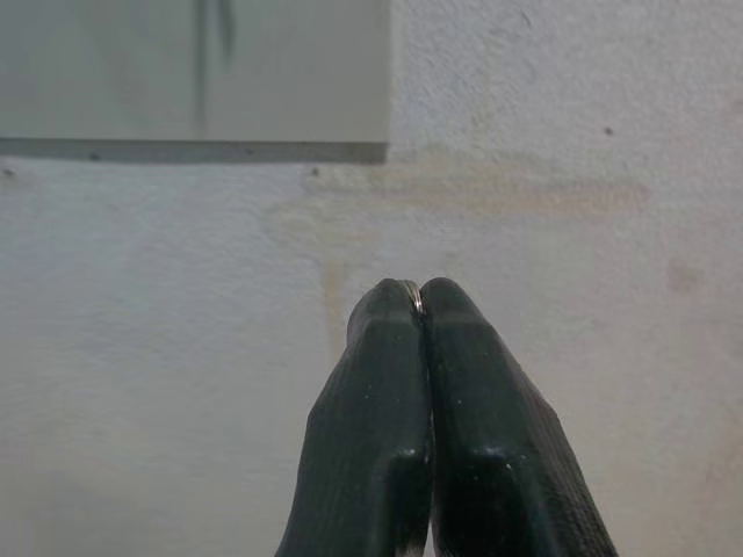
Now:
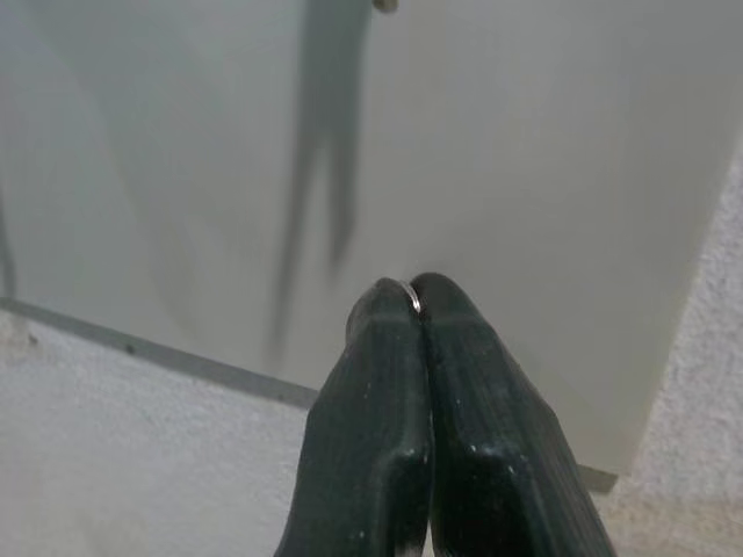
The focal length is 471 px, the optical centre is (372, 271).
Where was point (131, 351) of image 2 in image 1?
[95, 158]
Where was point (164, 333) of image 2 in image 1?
[122, 132]
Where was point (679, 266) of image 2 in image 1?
[387, 25]
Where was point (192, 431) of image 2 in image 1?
[149, 207]
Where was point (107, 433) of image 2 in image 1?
[79, 234]
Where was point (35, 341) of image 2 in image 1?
[10, 174]
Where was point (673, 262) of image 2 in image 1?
[385, 24]
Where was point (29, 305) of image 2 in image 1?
[0, 143]
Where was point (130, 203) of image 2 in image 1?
[89, 39]
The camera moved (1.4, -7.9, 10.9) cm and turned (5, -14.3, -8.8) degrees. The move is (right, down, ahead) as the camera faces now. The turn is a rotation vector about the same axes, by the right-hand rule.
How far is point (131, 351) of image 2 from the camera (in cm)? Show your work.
In image 1: (95, 158)
Lens distortion: small
Corrected for the turn = (95, 158) rotated by (-5, 14.3, 8.8) degrees = (253, 182)
Parallax in y = 182 - 351 = -169 px
Pixels from centre = 182 - 271 = -89 px
Depth = (focal length * move down - pixels from centre * move ahead) / parallax = (471 * (-7.9) - (-89) * 10.9) / (-169) = (-3720.9 - (-970.1)) / (-169) = -2750.8 / (-169) = 16.3 cm
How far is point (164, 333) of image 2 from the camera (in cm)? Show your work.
In image 1: (122, 132)
Lens distortion: small
Corrected for the turn = (122, 132) rotated by (-5, 14.3, 8.8) degrees = (279, 162)
Parallax in y = 162 - 333 = -171 px
Pixels from centre = 162 - 271 = -109 px
Depth = (focal length * move down - pixels from centre * move ahead) / parallax = (471 * (-7.9) - (-109) * 10.9) / (-171) = (-3720.9 - (-1188.1)) / (-171) = -2532.8 / (-171) = 14.8 cm
